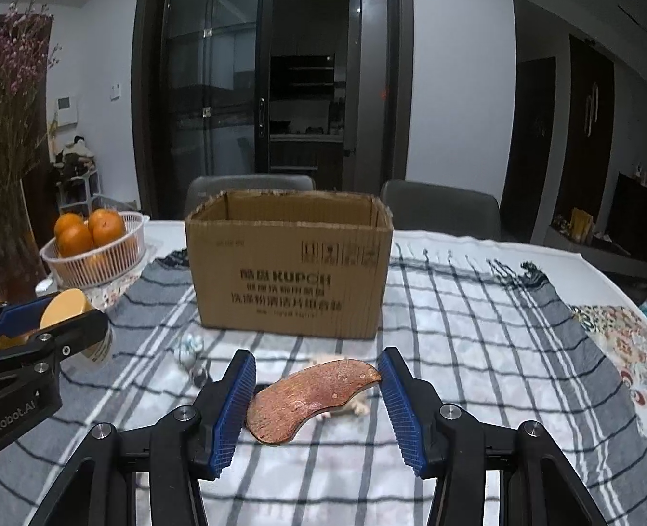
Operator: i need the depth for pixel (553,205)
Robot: 217.1 centimeters
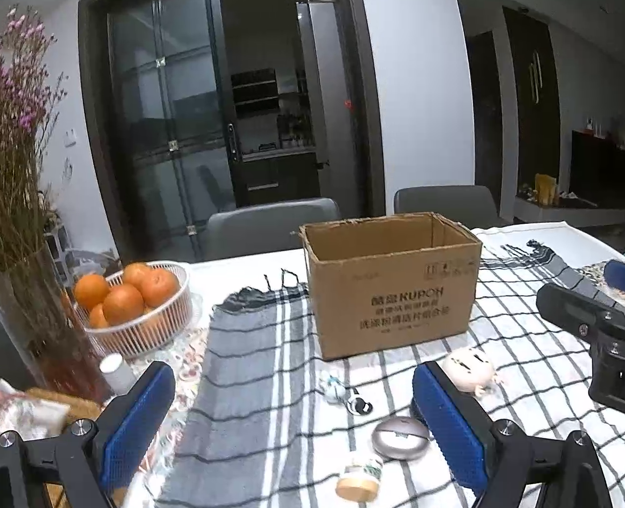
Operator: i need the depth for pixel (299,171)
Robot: 338.3 centimeters
